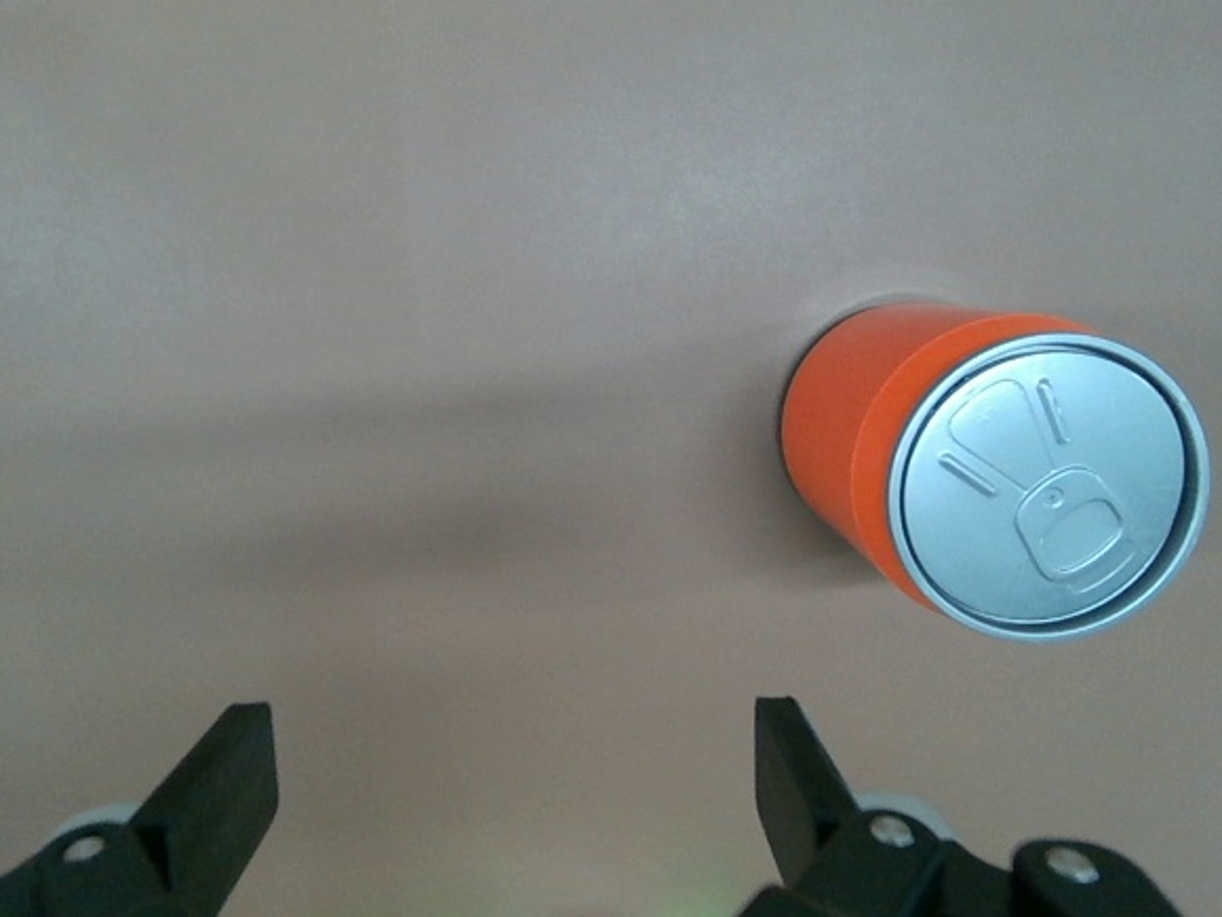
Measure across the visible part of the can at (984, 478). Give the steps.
True size ~ 16.5 cm
Edge pixels: (923, 601), (1064, 318)
Size in pixels = sqrt((1064 - 923)**2 + (601 - 318)**2) = 316 px
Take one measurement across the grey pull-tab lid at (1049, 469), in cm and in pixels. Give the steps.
True size ~ 16.4 cm
Edge pixels: (1049, 336), (1049, 637)
Size in pixels = 637 - 336 = 301 px
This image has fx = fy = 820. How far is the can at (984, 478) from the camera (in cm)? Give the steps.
Distance = focal length * true size / size in pixels = 820 * 16.5 / 316 = 42.8 cm
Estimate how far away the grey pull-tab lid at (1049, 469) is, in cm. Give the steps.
Distance = focal length * true size / size in pixels = 820 * 16.4 / 301 = 44.7 cm
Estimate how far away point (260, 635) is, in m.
0.656
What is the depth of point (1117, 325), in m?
0.599
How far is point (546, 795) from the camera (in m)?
0.677
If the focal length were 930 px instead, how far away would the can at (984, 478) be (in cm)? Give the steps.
Distance = focal length * true size / size in pixels = 930 * 16.5 / 316 = 48.6 cm
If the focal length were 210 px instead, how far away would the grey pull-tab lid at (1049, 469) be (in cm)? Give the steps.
Distance = focal length * true size / size in pixels = 210 * 16.4 / 301 = 11.4 cm
